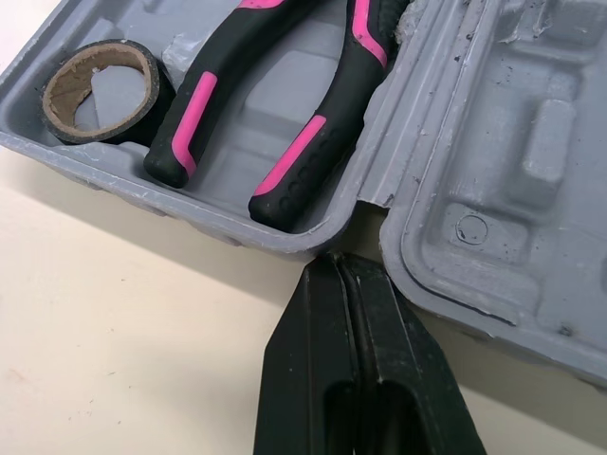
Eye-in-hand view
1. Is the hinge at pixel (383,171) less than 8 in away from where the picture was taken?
yep
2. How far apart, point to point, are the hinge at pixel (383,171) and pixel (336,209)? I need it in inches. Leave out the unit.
0.5
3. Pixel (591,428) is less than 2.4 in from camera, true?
nope
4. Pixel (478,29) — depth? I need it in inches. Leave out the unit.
3.7
